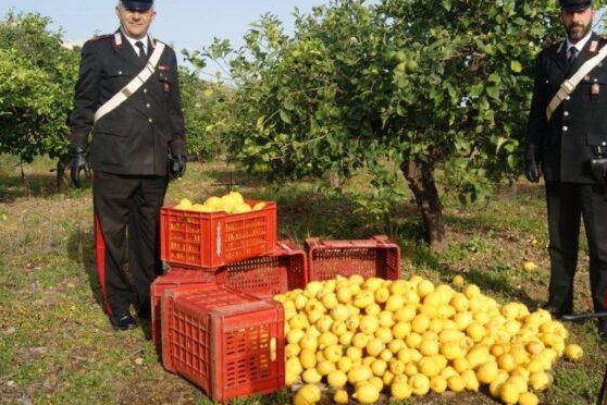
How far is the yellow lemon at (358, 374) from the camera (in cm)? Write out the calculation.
Edge pixels: (347, 379), (371, 371)
True span ≈ 15.8 cm
Span in the image = √((371 - 347)² + (379 - 371)²) = 25 px
Focal length ≈ 620 px
Distance from the camera = focal length · true span / span in the image = 620 · 15.8 / 25 = 391.8 cm
